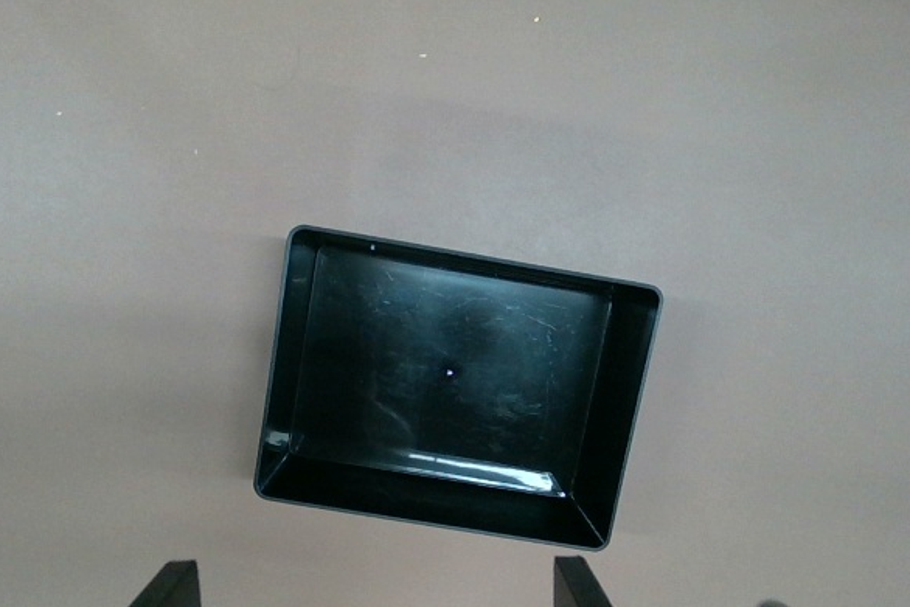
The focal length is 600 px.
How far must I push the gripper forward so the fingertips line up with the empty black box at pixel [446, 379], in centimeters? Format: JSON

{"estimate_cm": 44.7}

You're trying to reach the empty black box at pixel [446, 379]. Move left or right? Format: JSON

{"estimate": "right"}

